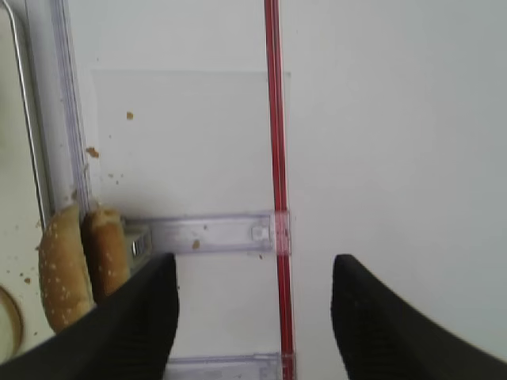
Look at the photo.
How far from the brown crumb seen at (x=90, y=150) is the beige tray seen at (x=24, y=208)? 0.075 metres
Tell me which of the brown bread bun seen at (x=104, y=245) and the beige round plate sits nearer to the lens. The brown bread bun
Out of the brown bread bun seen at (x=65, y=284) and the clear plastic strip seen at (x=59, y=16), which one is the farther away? The clear plastic strip
